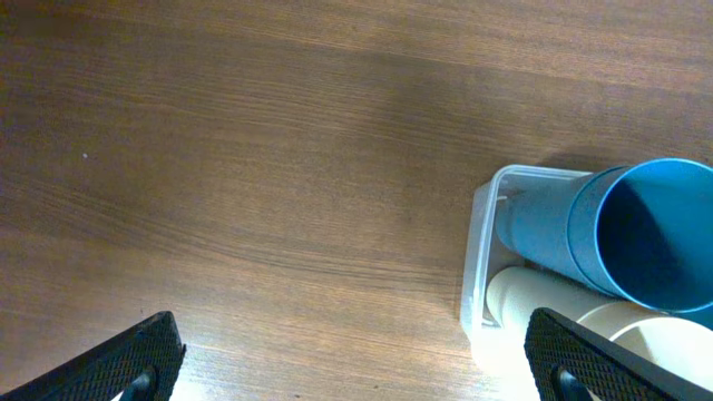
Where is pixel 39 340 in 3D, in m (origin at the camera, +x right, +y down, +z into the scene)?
(-0.376, 0.165, 0.424)

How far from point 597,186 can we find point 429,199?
8.44 inches

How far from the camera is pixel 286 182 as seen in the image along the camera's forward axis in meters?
0.423

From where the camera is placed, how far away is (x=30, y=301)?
1.399 feet

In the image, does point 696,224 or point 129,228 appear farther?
point 129,228

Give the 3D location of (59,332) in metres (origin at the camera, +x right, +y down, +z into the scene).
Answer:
(-0.352, 0.156, 0.423)

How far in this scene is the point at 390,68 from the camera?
16.77 inches

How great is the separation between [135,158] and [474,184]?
0.402 meters

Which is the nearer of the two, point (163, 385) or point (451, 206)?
point (163, 385)

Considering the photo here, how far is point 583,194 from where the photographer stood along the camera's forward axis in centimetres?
21.6

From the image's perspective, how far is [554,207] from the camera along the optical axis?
23.6cm

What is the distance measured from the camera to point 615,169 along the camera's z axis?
22.0cm

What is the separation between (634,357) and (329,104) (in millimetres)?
396

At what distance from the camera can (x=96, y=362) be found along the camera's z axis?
0.066 m

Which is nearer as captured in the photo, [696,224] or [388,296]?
[696,224]

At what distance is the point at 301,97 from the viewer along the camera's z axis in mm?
428

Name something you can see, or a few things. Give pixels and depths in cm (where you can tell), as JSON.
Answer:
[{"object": "blue cup", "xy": [635, 227], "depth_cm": 26.3}, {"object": "container", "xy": [480, 256]}]

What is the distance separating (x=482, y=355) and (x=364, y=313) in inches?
5.54
